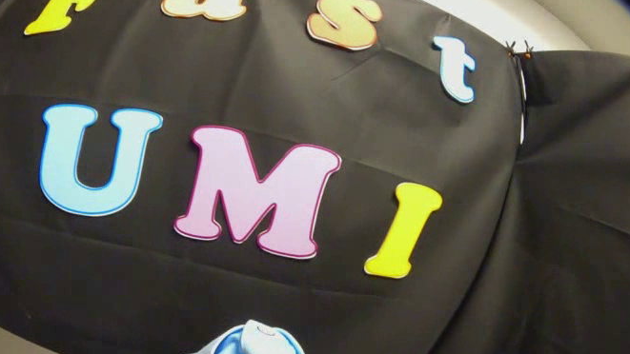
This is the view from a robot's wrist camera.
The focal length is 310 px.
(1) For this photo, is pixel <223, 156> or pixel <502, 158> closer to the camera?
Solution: pixel <223, 156>
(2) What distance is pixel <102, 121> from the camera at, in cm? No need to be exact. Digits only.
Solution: 62
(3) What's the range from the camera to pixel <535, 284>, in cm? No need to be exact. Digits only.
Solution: 68
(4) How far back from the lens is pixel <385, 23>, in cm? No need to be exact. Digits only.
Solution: 78
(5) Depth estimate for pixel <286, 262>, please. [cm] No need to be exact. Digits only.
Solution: 74
